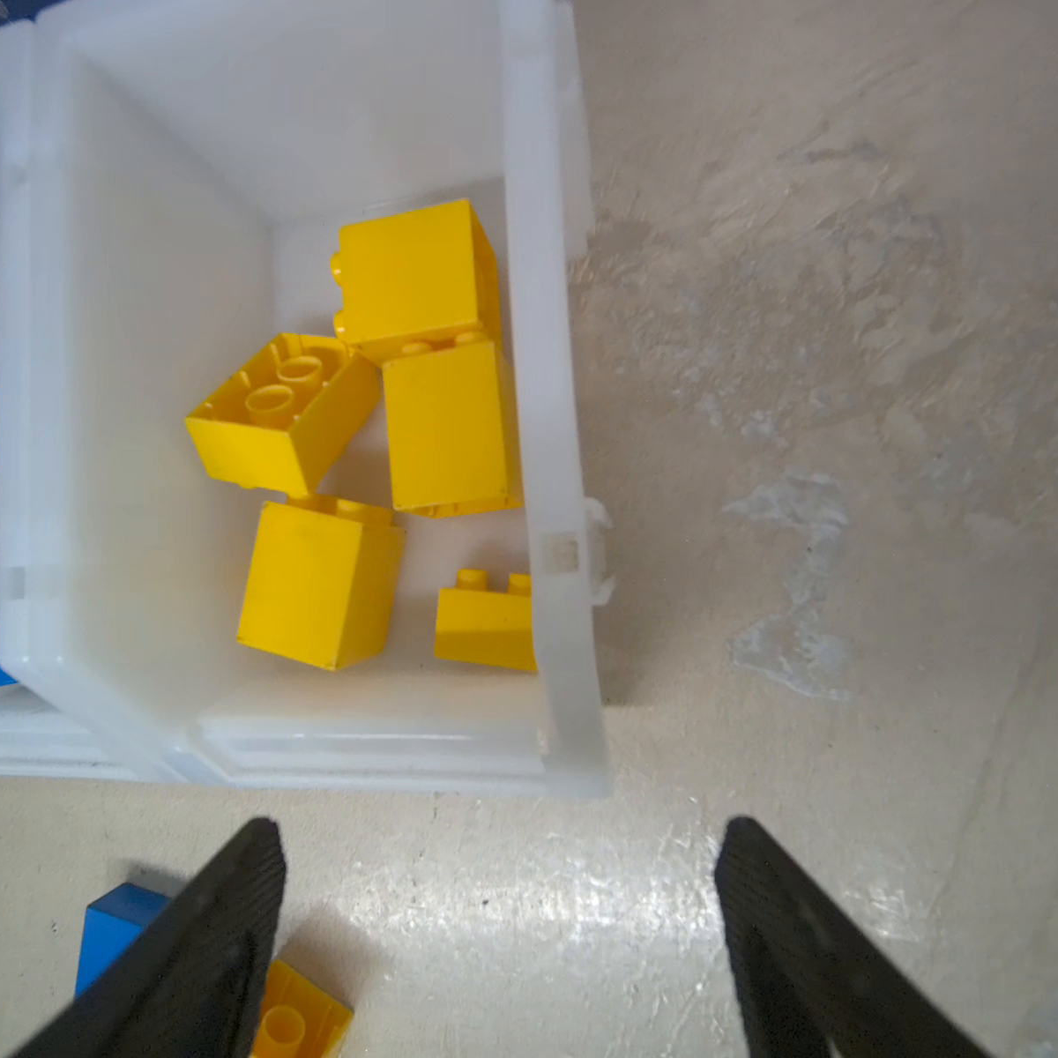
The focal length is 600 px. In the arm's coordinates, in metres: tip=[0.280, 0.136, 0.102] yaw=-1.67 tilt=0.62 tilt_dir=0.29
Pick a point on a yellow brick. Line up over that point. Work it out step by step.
Yellow brick: pixel (413, 262)
Spot straight below the gripper: (547, 773)
Offset right in the image ≈ -0.035 m
Offset up in the image ≈ 0.122 m
Image right, in the arm's axes = (cos(yaw), sin(yaw)) = (cos(-1.67), sin(-1.67)) = (-0.099, -0.995)
Image up, in the arm's axes = (-sin(yaw), cos(yaw)) = (0.995, -0.099)
Move = offset right × image right + offset up × image up = -0.035 × (-0.099, -0.995) + 0.122 × (0.995, -0.099) = (0.125, 0.023) m
Target = tip + move = (0.280, 0.136) + (0.125, 0.023) = (0.405, 0.159) m
Length of the move = √(0.125² + 0.023²) = 0.127 m
Lined up before the move (within 0.02 m)? 0.127 ≥ 0.02, so no
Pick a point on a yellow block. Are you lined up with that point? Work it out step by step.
Yellow block: pixel (278, 420)
Spot straight below the gripper: (547, 773)
Offset right in the image ≈ -0.073 m
Offset up in the image ≈ 0.083 m
Image right, in the arm's axes = (cos(yaw), sin(yaw)) = (cos(-1.67), sin(-1.67)) = (-0.099, -0.995)
Image up, in the arm's axes = (-sin(yaw), cos(yaw)) = (0.995, -0.099)
Move = offset right × image right + offset up × image up = -0.073 × (-0.099, -0.995) + 0.083 × (0.995, -0.099) = (0.090, 0.064) m
Target = tip + move = (0.280, 0.136) + (0.090, 0.064) = (0.370, 0.200) m
Length of the move = √(0.090² + 0.064²) = 0.110 m
Lined up (within 0.02 m)? 0.110 ≥ 0.02, so no
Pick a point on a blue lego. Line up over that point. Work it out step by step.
Blue lego: pixel (131, 905)
Spot straight below the gripper: (547, 773)
Offset right in the image ≈ -0.152 m
Offset up in the image ≈ -0.060 m
Image right, in the arm's axes = (cos(yaw), sin(yaw)) = (cos(-1.67), sin(-1.67)) = (-0.099, -0.995)
Image up, in the arm's axes = (-sin(yaw), cos(yaw)) = (0.995, -0.099)
Move = offset right × image right + offset up × image up = -0.152 × (-0.099, -0.995) + (-0.060) × (0.995, -0.099) = (-0.045, 0.157) m
Target = tip + move = (0.280, 0.136) + (-0.045, 0.157) = (0.235, 0.293) m
Length of the move = √((-0.045)² + 0.157²) = 0.163 m
Lined up before the move (within 0.02 m)? 0.163 ≥ 0.02, so no
